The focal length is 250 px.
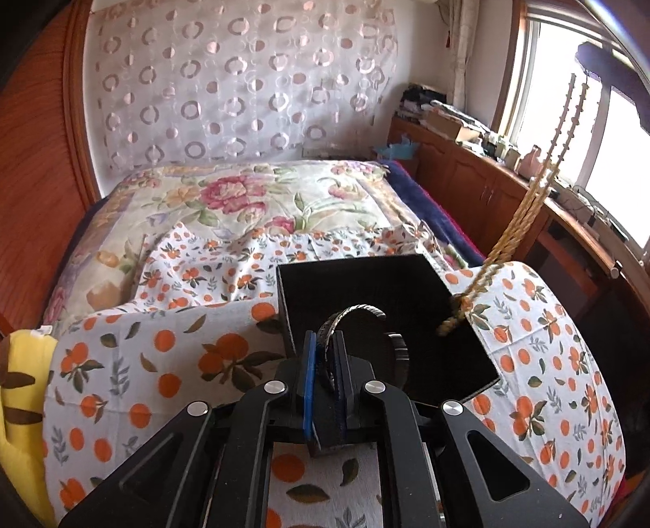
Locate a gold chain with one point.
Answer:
(524, 211)

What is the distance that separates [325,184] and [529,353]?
0.960m

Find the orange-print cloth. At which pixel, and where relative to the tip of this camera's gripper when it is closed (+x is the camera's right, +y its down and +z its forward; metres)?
[163,358], offset (-0.133, 0.033, 0.037)

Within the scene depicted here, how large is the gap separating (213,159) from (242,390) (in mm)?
1918

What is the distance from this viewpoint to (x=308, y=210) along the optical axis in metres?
0.848

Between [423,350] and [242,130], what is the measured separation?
1.894 metres

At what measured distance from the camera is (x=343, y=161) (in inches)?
47.81

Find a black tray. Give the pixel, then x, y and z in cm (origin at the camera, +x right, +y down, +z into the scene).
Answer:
[358, 280], at (2.7, 0.4, 20.1)

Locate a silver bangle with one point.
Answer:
(358, 313)

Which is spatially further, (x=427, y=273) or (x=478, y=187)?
(x=478, y=187)

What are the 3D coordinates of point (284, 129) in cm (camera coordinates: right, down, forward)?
(-30.4, -111.1, 164.6)

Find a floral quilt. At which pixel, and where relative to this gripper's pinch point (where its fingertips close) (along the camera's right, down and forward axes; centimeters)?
(252, 195), offset (-27.3, -34.0, 75.4)

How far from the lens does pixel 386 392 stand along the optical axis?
0.071 meters

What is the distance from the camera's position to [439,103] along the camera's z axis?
1287 millimetres

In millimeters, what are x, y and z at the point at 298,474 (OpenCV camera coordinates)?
(-17, 130, 125)

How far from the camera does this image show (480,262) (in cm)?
77.7

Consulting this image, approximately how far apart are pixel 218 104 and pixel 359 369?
1.915m

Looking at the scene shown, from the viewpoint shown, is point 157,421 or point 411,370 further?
point 411,370

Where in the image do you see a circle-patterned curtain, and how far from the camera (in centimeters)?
[244, 81], 127.8 centimeters

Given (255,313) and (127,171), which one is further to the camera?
(127,171)

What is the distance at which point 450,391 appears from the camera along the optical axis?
16.9 cm

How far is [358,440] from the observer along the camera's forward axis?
0.063 m

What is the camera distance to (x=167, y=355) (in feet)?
0.558
